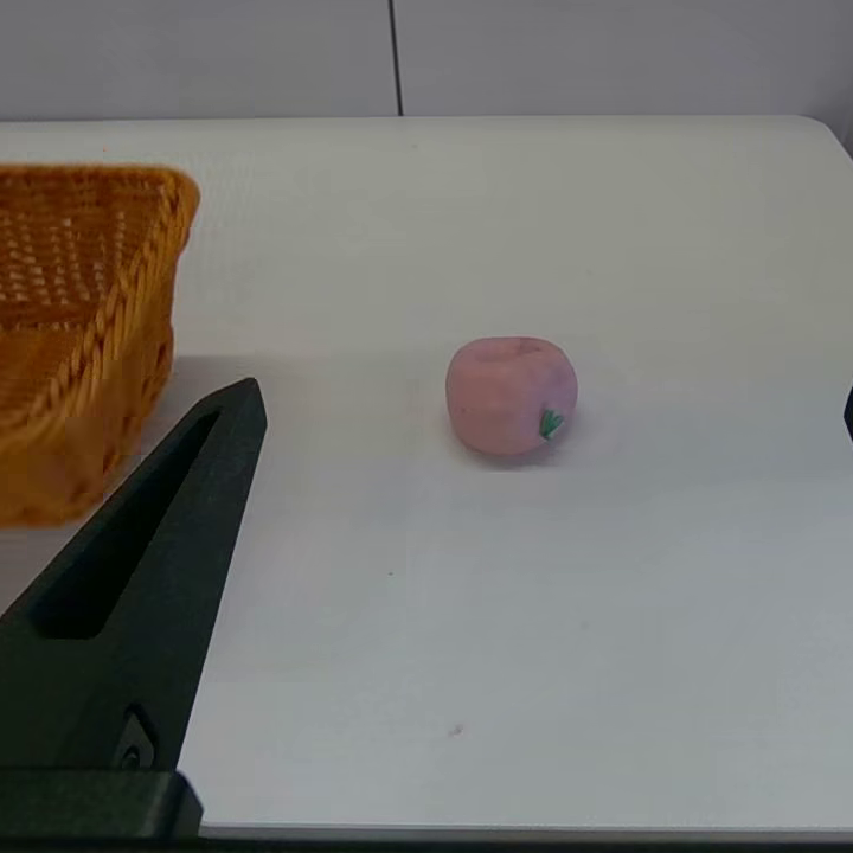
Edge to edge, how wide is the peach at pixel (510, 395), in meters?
About 0.064m across.

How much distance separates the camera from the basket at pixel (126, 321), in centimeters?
It's roughly 32.9cm from the lens.

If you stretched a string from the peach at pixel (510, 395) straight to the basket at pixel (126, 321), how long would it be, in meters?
It's about 0.172m.

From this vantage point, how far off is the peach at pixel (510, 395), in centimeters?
Estimated at 36.0cm.

